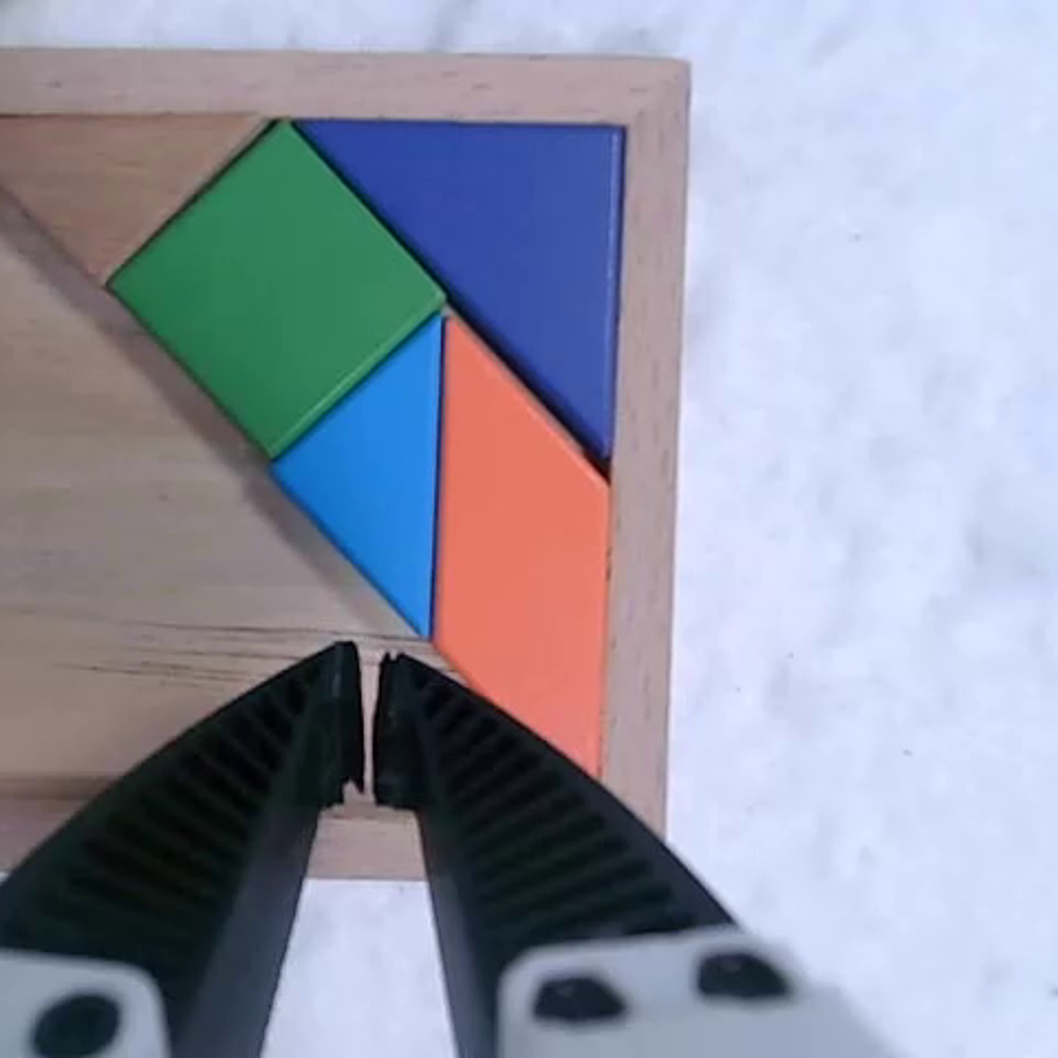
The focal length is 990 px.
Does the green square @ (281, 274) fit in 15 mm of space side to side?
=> No
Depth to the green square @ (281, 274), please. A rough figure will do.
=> 14 cm
